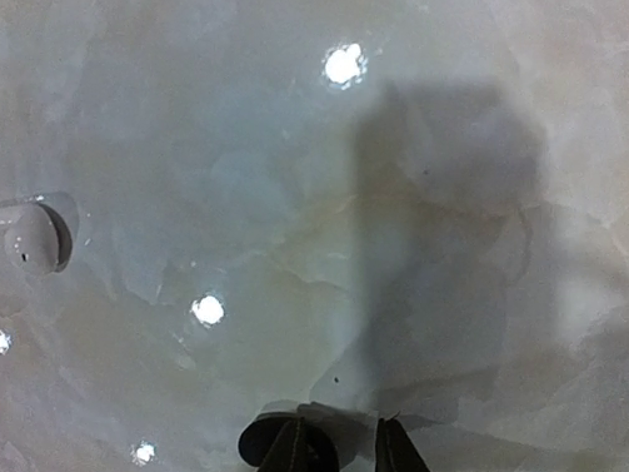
I'd like the distance from the camera to the surface at column 577, row 203.
Options: 0.8 inches | 5.8 inches | 3.1 inches | 1.6 inches
=> 3.1 inches
Tell me how far into the scene the surface at column 309, row 323 sits, measured from the camera.
Options: 7.9 inches | 3.7 inches
=> 3.7 inches
Relative to the camera, is the surface at column 44, row 328 nearer than the surface at column 425, row 266?
Options: Yes | No
=> No
For this image, determine the depth of the surface at column 303, row 268.
Options: 1.7 inches | 3.6 inches
=> 3.6 inches
How far does the camera sit from the surface at column 600, row 412?
Options: 10.7 inches | 6.1 inches | 18.8 inches | 3.5 inches
=> 3.5 inches
